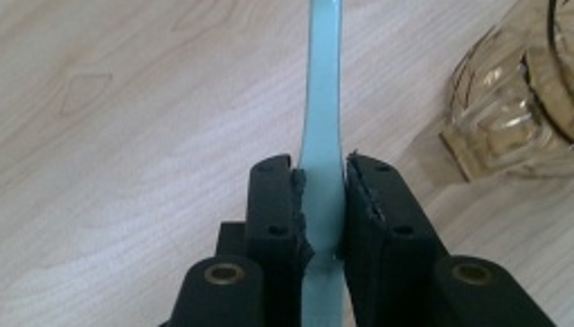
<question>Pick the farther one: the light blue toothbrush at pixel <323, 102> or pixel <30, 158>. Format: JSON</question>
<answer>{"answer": "pixel <30, 158>"}</answer>
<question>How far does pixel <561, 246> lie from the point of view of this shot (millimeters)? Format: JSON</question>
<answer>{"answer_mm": 243}</answer>
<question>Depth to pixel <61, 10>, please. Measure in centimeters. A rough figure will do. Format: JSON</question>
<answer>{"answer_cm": 25}</answer>
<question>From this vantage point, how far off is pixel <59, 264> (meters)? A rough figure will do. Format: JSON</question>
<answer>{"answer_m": 0.23}</answer>
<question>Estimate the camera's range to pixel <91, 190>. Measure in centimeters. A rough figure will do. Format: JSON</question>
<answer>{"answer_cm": 23}</answer>
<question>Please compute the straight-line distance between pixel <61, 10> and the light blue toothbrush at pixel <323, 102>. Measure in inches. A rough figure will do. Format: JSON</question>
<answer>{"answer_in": 8}</answer>
